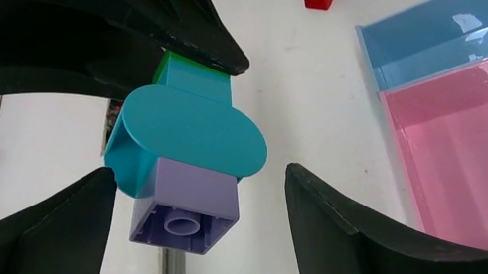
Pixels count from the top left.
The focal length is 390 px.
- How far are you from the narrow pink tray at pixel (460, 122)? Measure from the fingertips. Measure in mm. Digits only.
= 294
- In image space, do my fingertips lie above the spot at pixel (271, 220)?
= yes
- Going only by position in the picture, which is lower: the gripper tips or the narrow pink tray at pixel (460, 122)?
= the gripper tips
